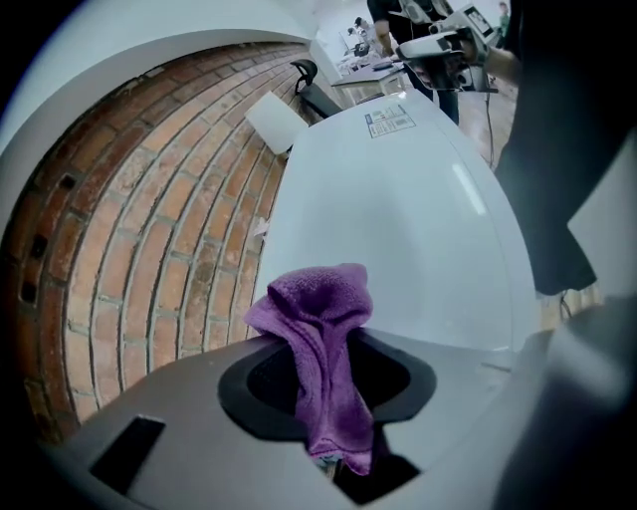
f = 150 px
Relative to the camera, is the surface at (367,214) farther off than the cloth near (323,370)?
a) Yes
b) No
a) Yes
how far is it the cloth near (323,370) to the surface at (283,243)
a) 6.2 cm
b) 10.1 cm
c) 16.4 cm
c) 16.4 cm
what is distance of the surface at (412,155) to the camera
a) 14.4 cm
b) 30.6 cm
a) 14.4 cm
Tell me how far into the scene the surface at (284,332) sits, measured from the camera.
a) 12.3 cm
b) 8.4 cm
b) 8.4 cm
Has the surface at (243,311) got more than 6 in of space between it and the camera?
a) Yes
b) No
a) Yes
